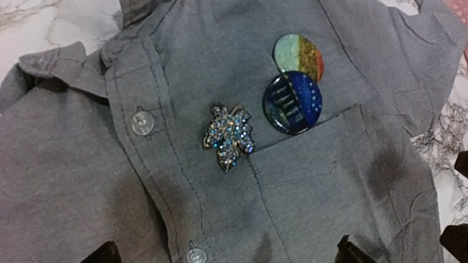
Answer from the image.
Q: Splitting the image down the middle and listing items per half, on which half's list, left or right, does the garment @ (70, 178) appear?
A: Left
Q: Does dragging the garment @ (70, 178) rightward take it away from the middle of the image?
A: No
